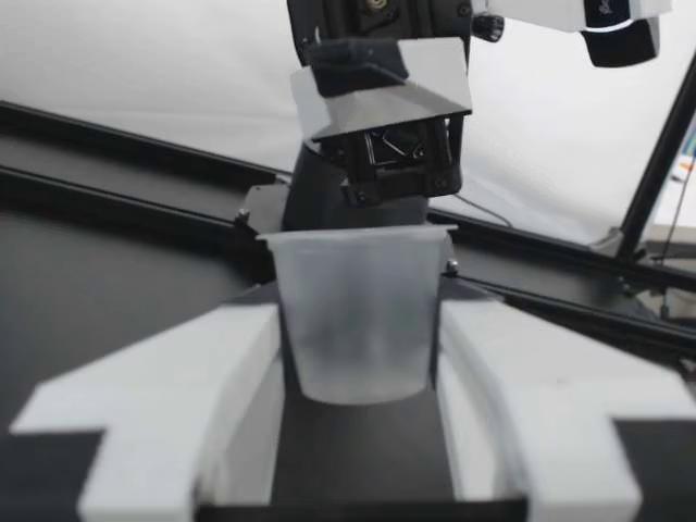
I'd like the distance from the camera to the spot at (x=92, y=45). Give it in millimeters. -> approx. 815 millimeters
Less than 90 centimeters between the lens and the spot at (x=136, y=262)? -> yes
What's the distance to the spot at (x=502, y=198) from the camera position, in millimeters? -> approx. 882 millimeters
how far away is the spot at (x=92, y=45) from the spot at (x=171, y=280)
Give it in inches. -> approx. 17.3 inches
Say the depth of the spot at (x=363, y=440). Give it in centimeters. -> approx. 40.6 centimeters
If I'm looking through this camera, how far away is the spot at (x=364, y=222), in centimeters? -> approx. 54.6 centimeters
